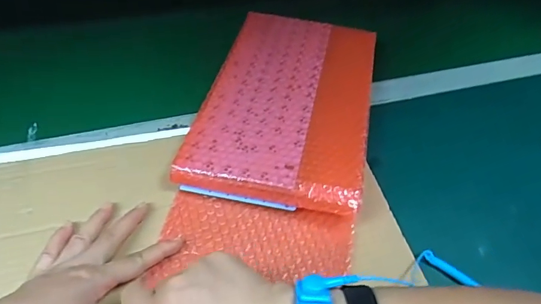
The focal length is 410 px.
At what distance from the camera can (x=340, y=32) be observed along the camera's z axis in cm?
60.0

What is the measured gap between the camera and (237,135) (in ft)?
1.471

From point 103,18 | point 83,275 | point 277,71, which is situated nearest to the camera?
point 83,275

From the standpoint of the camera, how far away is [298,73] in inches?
20.81

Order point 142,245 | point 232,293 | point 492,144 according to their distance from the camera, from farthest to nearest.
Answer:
1. point 492,144
2. point 142,245
3. point 232,293

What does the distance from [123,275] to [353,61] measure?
0.385 meters

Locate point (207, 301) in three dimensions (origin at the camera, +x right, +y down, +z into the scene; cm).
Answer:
(-4.3, 10.2, 28.0)

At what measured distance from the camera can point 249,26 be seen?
1.977 feet

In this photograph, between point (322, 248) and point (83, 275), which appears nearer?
point (83, 275)

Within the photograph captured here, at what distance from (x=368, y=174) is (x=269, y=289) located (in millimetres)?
218

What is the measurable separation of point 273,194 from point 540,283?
0.406m

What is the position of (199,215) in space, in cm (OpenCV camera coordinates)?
(-7.2, 6.5, 42.1)

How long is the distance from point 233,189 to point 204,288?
0.471 feet

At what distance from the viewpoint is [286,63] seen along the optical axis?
1.776 feet

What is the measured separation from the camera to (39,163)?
0.451 m

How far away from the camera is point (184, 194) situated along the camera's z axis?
0.435 metres

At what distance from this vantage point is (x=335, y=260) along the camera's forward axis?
39.8cm

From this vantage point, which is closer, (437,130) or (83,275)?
(83,275)

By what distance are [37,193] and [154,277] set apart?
0.163 metres

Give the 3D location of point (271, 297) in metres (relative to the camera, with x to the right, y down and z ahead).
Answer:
(0.001, 0.099, 0.281)

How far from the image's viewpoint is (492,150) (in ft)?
2.007

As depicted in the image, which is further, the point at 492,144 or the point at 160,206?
the point at 492,144

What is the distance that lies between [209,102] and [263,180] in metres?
0.130
